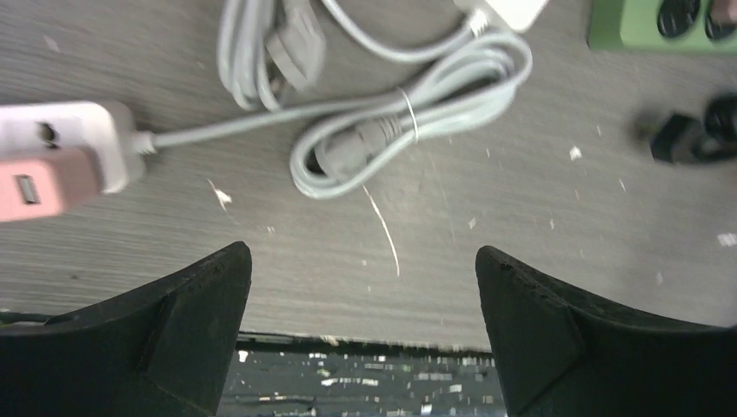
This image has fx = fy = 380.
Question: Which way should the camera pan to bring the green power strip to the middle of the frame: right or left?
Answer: Right.

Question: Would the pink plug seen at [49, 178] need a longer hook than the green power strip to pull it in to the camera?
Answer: No.

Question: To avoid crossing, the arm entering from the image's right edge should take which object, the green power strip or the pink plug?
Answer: The green power strip.

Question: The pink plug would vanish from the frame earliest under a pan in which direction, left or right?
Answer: Right.

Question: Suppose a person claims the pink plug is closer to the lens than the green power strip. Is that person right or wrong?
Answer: Right.

